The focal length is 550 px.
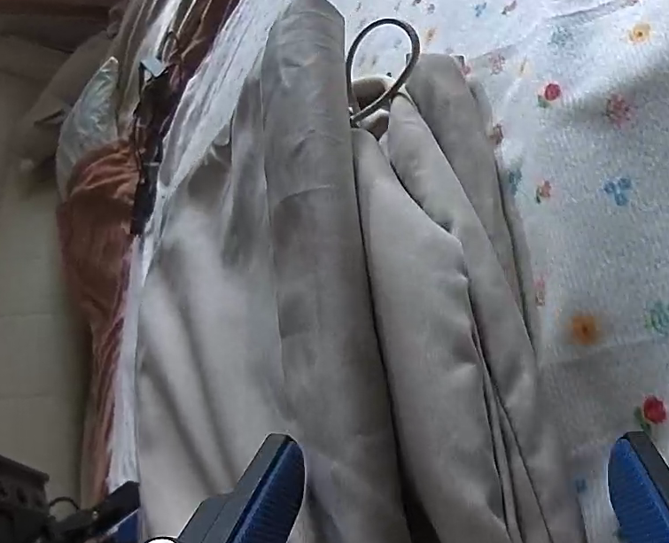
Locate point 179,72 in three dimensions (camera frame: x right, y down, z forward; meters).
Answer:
(-0.291, -0.354, 0.913)

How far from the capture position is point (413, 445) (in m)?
0.102

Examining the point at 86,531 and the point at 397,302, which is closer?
the point at 397,302

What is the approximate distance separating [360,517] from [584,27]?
0.136 metres

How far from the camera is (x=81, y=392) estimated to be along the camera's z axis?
128.9 centimetres

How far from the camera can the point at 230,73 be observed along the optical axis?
1.893 ft

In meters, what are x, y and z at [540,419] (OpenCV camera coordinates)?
(0.041, 0.030, 0.102)

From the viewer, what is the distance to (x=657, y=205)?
3.92 inches

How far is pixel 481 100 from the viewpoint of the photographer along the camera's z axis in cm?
16.1

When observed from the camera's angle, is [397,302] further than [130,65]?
No

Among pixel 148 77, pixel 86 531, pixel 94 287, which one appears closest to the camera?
pixel 86 531

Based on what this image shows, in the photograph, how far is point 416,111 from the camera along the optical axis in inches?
6.04

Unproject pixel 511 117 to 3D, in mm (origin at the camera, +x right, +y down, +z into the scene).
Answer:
(49, -45, 147)

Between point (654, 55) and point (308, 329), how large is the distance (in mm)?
104

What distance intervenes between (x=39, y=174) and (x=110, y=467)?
1.068 metres

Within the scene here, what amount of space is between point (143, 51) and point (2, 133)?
0.724 m

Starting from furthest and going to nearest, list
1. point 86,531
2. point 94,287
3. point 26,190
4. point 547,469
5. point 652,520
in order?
1. point 26,190
2. point 94,287
3. point 86,531
4. point 547,469
5. point 652,520

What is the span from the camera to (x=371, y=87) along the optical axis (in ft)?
0.560

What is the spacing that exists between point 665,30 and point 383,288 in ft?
0.301

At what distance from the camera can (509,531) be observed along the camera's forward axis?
0.290ft

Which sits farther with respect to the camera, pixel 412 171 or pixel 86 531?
pixel 86 531

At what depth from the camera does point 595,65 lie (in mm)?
122

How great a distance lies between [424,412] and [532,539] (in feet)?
0.108
